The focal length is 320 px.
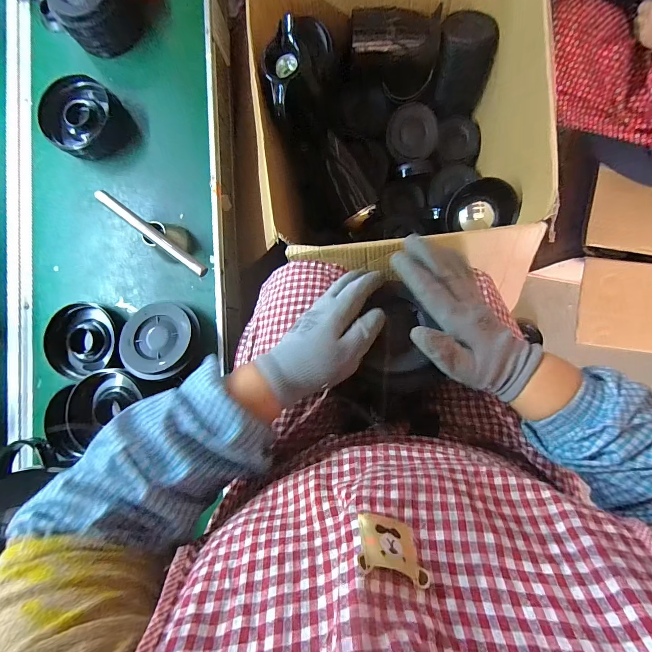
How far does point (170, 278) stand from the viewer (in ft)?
1.720

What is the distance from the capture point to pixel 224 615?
0.183 meters

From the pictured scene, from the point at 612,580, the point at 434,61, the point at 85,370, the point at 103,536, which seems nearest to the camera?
the point at 612,580

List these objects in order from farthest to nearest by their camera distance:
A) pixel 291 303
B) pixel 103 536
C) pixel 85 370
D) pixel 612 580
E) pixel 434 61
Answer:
pixel 434 61 → pixel 85 370 → pixel 291 303 → pixel 103 536 → pixel 612 580

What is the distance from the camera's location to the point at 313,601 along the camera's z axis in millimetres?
184

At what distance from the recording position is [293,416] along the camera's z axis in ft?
1.275

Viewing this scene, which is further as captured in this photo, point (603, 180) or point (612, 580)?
point (603, 180)

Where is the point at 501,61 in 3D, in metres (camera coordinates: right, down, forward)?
(0.373, -0.563, 0.684)

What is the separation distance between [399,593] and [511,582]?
6.6cm

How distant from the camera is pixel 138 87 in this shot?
56.8cm

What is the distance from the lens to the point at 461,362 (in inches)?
11.20

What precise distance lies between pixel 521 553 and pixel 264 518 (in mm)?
170

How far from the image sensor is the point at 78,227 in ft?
1.836

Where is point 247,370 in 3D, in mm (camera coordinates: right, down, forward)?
(-69, 39, 284)

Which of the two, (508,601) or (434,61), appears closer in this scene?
(508,601)

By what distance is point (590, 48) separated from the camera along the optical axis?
26.57 inches

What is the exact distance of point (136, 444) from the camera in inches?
10.00

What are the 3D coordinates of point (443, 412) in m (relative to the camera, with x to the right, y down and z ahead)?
(0.141, 0.103, 0.384)

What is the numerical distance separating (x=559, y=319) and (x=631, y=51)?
776mm

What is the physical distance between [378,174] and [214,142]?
40.8 cm

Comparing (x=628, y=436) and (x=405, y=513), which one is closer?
(x=405, y=513)

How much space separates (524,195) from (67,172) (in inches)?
31.76

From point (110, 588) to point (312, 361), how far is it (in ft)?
0.665
